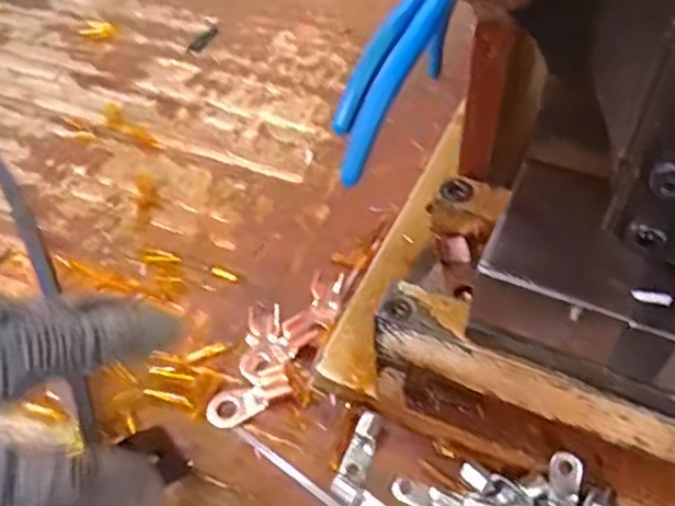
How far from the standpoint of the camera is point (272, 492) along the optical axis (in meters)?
0.307

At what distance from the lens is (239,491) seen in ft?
1.015

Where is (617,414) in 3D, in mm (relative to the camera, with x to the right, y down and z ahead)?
(99, 57, 241)

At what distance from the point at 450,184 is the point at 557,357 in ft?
0.327

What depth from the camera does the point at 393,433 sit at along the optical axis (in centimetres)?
32.1

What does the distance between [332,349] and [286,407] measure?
0.118ft

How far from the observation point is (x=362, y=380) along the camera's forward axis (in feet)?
1.059

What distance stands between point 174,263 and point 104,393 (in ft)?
0.292

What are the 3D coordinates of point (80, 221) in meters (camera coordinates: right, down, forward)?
(-0.157, -0.019, 0.417)

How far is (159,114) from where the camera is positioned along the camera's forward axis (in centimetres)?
48.0

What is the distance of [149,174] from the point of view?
1.437ft

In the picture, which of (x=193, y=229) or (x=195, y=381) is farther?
(x=193, y=229)

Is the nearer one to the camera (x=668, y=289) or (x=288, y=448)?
(x=668, y=289)

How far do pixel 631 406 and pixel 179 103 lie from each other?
366 mm

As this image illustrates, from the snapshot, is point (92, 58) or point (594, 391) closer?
point (594, 391)

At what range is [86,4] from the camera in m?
0.567

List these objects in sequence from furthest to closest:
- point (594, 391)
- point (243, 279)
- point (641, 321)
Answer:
1. point (243, 279)
2. point (594, 391)
3. point (641, 321)

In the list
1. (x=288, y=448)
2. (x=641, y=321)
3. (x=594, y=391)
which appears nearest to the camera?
(x=641, y=321)

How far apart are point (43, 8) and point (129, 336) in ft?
1.495

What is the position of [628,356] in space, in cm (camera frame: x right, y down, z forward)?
(9.6, 3.4, 22.5)

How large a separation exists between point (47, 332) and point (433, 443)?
18.4 centimetres

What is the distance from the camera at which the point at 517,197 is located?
0.243m

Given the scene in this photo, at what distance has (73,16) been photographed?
55.5 centimetres
